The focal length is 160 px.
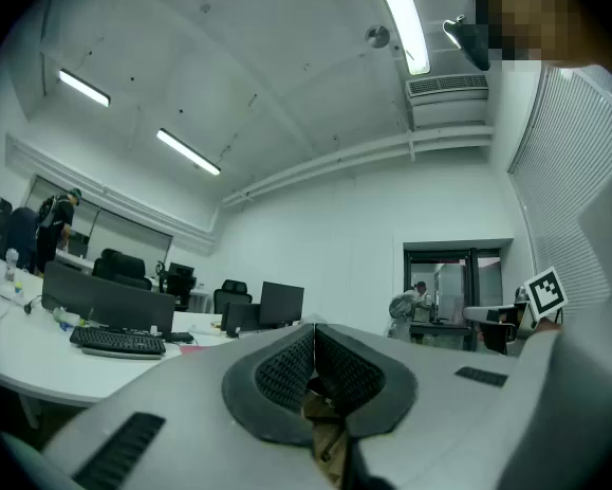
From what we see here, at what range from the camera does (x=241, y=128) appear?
2155 mm

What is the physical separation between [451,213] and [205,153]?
13.167 feet

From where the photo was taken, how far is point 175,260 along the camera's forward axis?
10.034 feet

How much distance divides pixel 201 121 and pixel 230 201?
1769 millimetres

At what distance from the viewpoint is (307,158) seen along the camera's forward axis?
2.644 m

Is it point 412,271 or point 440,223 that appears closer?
point 440,223

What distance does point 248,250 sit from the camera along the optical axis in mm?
2950

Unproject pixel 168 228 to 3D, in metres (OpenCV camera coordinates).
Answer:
(-3.007, -0.374, 2.895)

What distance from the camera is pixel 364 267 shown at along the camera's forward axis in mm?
1678

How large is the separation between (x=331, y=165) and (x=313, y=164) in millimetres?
242

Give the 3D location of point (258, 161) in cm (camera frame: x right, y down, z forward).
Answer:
(-92.3, -160.5, 281.5)

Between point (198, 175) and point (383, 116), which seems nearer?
point (383, 116)

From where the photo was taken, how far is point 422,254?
5.018 feet

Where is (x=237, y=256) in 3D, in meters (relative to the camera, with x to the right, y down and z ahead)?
(-1.390, 0.233, 3.094)

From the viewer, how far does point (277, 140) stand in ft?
7.705

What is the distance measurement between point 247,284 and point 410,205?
270.2 centimetres

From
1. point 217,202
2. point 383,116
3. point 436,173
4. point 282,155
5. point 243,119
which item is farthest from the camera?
point 217,202

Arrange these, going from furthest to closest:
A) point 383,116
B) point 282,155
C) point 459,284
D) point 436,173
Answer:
point 282,155
point 383,116
point 436,173
point 459,284

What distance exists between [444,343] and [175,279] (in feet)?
12.836

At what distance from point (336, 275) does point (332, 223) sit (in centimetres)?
69.8

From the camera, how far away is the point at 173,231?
9.844 feet

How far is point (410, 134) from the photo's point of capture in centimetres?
129.4

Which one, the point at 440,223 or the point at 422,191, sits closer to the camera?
the point at 440,223
